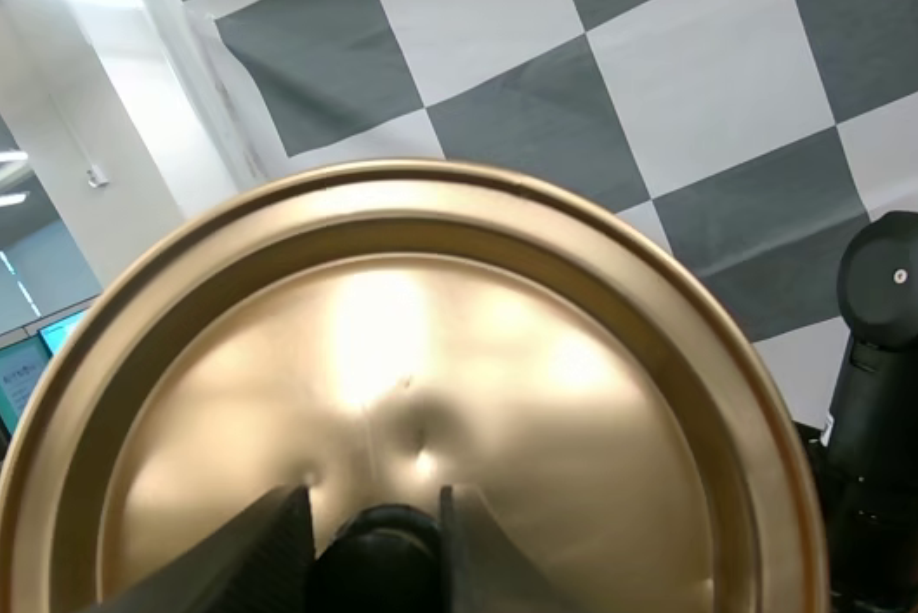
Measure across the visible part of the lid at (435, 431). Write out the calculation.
Real span ≈ 16.7 cm
Opposite edges: (46, 376), (812, 486)
Span in pixels = √((812 - 46)² + (486 - 376)²) = 774 px
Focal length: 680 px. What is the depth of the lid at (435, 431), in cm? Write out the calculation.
Depth = focal length × real span / span in pixels = 680 × 16.7 / 774 = 14.7 cm
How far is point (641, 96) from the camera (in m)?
0.586
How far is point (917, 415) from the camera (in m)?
0.306
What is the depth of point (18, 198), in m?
4.655
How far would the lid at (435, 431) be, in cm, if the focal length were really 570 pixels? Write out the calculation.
Depth = focal length × real span / span in pixels = 570 × 16.7 / 774 = 12.3 cm
